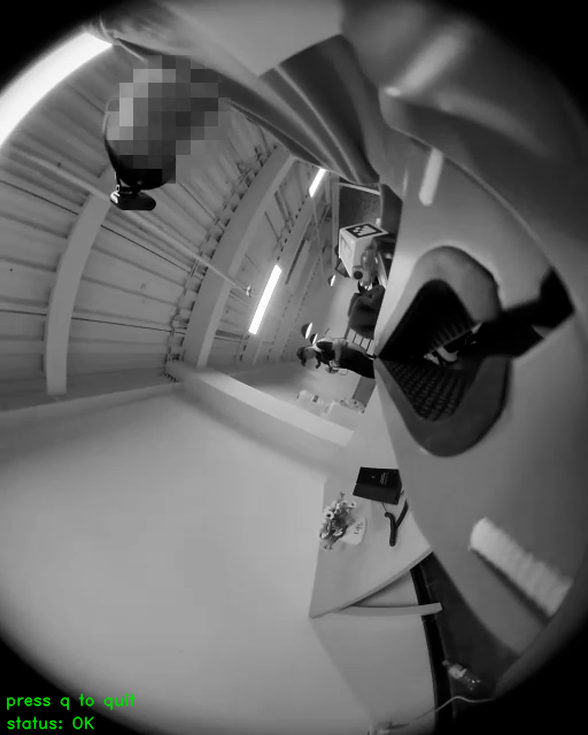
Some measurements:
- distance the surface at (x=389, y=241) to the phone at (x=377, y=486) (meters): 0.69
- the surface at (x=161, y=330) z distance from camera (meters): 1.71
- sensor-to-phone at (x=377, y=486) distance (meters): 0.50
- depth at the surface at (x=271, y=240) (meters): 3.09
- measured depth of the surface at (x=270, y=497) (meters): 0.98
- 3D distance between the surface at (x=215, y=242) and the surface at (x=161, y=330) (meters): 1.35
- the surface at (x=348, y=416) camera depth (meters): 2.27
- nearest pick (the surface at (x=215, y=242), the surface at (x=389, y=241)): surface at (x=389, y=241)
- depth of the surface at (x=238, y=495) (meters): 0.90
